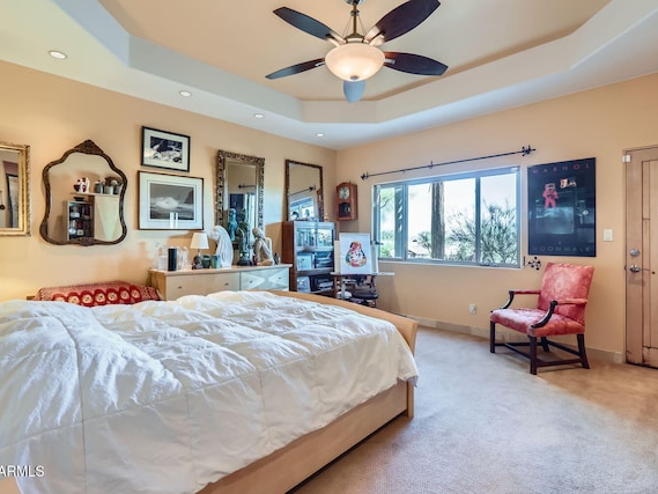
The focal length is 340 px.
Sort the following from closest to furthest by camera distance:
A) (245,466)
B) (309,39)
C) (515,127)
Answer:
(245,466)
(309,39)
(515,127)

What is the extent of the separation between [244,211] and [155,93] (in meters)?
1.70

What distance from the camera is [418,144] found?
494cm

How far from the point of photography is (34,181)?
3.09 metres

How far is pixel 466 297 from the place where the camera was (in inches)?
176

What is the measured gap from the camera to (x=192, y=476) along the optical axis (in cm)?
114

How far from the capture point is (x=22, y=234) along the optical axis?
3012mm

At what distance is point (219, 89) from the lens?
367cm

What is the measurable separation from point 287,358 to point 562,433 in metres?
1.92

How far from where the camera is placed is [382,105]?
14.6ft

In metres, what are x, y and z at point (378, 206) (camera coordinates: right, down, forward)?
(0.82, -0.67, 5.59)

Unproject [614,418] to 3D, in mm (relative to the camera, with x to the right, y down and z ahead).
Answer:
(1970, 1179, 2332)

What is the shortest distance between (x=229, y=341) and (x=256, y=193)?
3428 mm

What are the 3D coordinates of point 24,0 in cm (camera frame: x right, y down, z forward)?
(-193, -157, 216)

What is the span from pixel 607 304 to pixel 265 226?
164 inches

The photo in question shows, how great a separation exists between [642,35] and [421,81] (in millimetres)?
1931

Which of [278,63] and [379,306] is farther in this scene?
[379,306]

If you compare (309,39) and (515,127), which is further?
(515,127)

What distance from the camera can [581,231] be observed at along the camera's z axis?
3609mm

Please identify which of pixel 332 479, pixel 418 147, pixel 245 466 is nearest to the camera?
pixel 245 466

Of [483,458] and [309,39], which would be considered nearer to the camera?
[483,458]

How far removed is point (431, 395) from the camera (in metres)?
2.69

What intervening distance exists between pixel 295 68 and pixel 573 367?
3.75 meters
